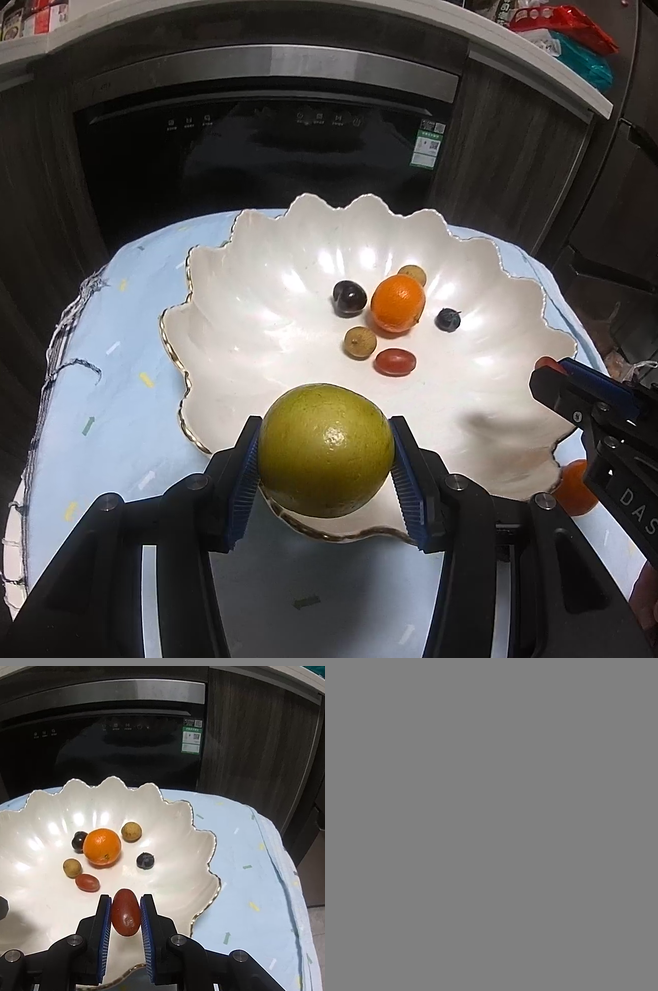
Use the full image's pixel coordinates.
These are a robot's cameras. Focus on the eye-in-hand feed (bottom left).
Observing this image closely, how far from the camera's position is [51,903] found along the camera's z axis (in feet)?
0.647

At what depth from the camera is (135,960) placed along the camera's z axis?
13.3 centimetres

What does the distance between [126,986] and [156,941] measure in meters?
0.125

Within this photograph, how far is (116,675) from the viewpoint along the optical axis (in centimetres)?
34.6

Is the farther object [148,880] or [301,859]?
[301,859]

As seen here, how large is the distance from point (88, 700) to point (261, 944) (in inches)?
20.83

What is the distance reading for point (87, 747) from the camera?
1.503 ft

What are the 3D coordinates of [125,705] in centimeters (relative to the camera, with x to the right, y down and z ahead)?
(-7.0, -27.4, 39.8)

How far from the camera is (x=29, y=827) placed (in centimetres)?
25.2

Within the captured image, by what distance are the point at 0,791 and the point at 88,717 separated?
0.391 m

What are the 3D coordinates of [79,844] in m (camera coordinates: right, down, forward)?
(-0.106, 0.020, 0.251)

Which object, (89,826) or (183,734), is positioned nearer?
(89,826)

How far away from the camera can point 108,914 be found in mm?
90

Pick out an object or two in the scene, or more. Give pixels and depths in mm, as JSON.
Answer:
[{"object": "dark dishwasher", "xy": [96, 747], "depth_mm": 461}, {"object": "red oval fruit", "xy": [125, 911], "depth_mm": 101}, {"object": "small table", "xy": [239, 868], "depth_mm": 266}]

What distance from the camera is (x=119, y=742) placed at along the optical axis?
1.492ft

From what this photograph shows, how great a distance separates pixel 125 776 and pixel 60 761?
18.0 cm

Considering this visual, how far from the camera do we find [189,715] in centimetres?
41.1

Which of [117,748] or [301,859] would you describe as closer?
[117,748]
